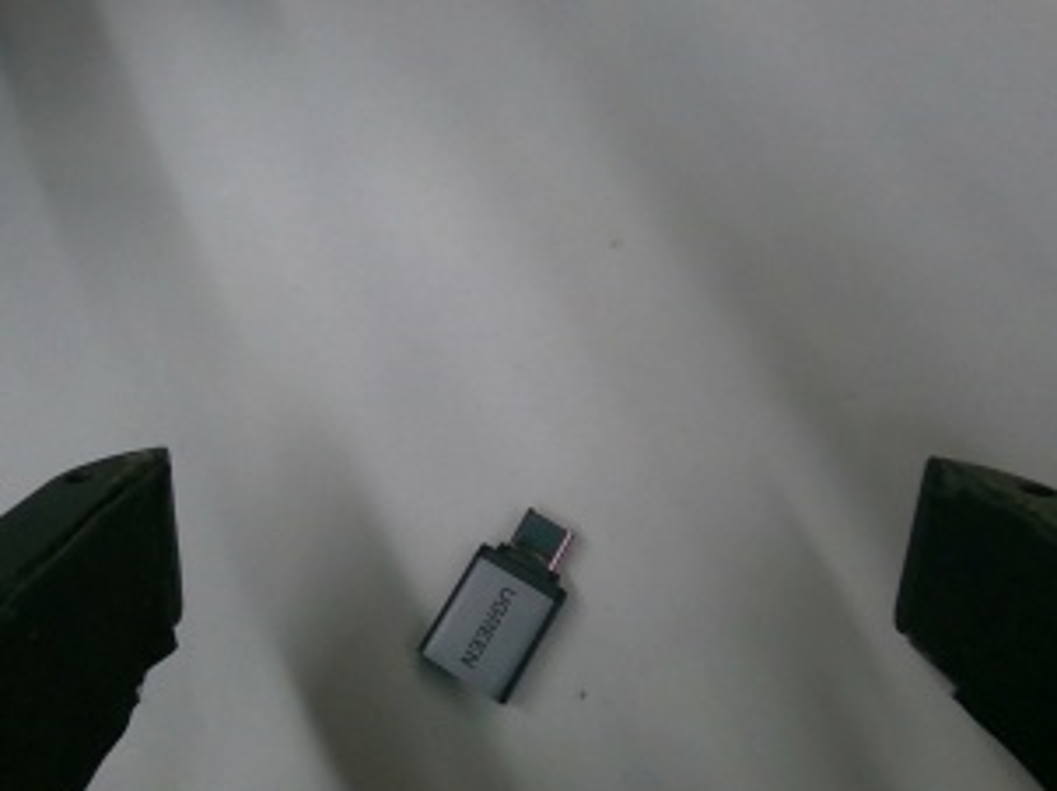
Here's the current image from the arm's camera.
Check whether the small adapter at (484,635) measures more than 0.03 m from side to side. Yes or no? no
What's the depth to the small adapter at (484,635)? 0.108 m
